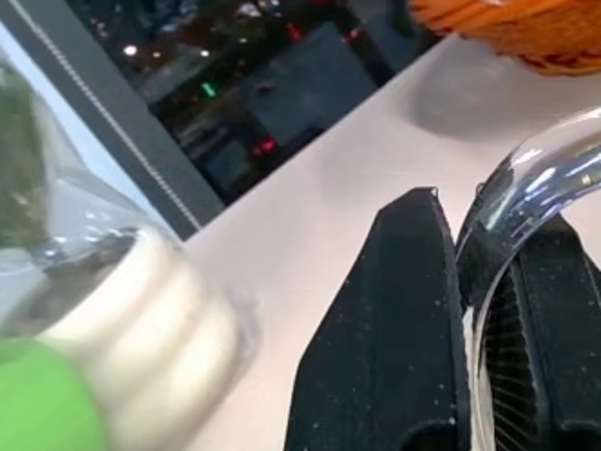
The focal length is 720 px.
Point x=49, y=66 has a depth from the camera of 71.9 cm.
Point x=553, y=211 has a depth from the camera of 7.3 cm.
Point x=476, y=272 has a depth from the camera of 7.7 cm.
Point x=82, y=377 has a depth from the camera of 26.9 cm.
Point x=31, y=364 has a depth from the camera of 25.8 cm.
